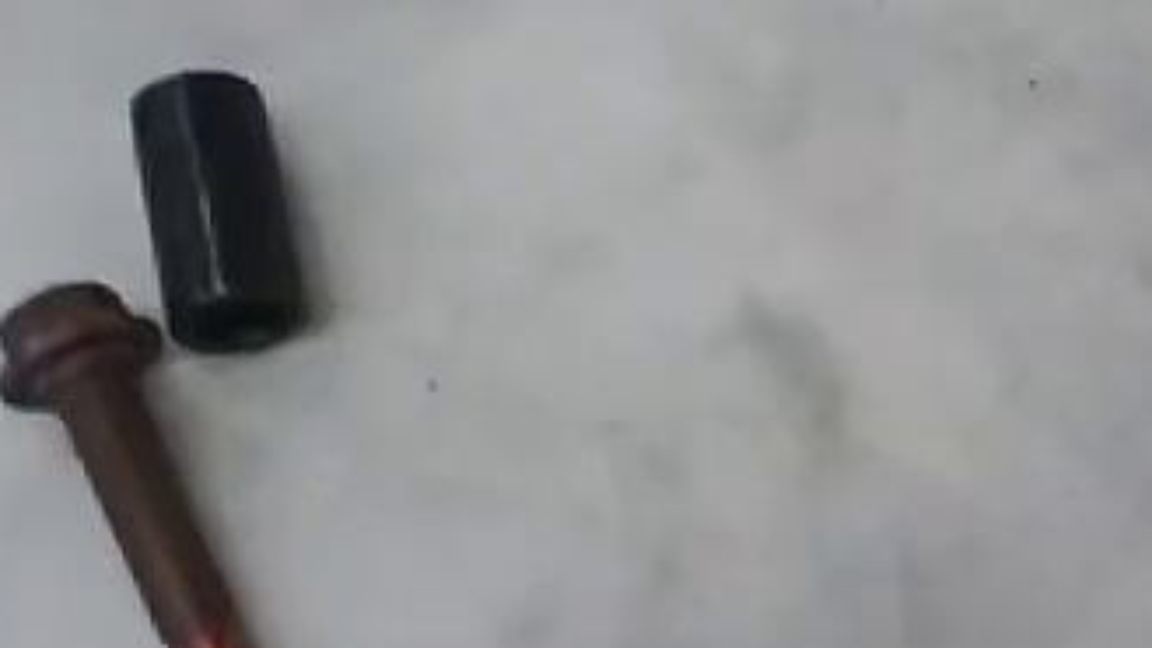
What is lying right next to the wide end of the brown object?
A short black cylinder is lying next to it.
I'm curious how long the loose black sleeve seen at <211, 215> is. (Unit: meters)
0.036 meters, roughly.
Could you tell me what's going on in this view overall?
A black cylindrical piece and a brown bolt lie close together on the left, on a pale, mottled surface. The bolt runs out of view at the bottom, and the rest of the surface is mostly empty apart from a few specks and smudges.
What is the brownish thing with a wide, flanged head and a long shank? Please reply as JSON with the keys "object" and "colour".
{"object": "bolt", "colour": "brown"}
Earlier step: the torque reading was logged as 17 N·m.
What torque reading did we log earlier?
The torque reading logged earlier was 17 N·m.
For my lab report, what is the width of the loose black sleeve seen at <211, 215>? (Unit: meters)
0.017 meters wide.
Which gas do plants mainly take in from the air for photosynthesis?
Carbon dioxide
